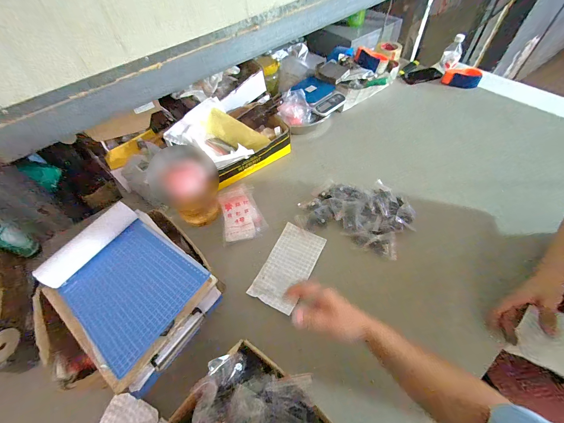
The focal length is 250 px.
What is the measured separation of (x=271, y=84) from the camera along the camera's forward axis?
1.06 m

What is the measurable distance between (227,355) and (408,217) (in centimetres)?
57.3

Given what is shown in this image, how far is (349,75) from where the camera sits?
98.1 cm

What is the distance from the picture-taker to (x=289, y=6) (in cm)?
80.6

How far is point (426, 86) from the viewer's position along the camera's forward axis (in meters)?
1.17

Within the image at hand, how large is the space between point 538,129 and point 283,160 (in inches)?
41.33

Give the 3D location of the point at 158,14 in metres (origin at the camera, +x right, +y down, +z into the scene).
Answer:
(-0.312, -0.499, 0.622)

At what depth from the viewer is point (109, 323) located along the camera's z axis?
0.45 meters

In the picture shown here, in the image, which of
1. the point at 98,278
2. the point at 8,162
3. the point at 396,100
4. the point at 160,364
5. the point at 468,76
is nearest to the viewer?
the point at 160,364

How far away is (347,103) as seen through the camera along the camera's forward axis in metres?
1.00

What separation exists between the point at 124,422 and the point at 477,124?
5.313 feet

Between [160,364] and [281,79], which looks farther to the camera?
[281,79]

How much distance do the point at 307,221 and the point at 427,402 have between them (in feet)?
1.51

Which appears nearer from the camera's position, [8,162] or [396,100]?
[8,162]

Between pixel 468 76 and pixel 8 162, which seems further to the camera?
pixel 468 76

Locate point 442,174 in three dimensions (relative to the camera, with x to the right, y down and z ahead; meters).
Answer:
(0.891, -0.205, 1.364)

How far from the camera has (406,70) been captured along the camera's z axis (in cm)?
126.6

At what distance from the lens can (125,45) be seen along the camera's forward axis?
24.46 inches

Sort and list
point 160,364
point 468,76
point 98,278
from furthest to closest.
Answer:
1. point 468,76
2. point 98,278
3. point 160,364

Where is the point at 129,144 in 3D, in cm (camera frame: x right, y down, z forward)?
(-54.3, -23.8, 87.6)

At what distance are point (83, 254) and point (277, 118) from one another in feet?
2.24

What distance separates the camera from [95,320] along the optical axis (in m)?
0.46

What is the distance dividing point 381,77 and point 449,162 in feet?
2.13
